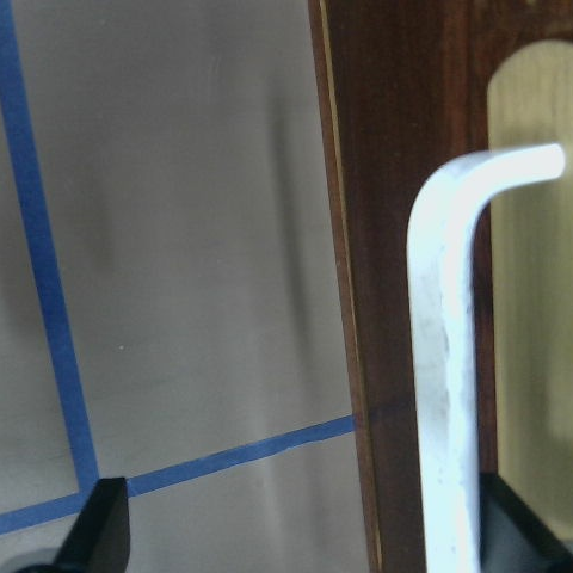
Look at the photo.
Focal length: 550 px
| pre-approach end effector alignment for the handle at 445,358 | right: 1.3 in, up: 1.8 in |
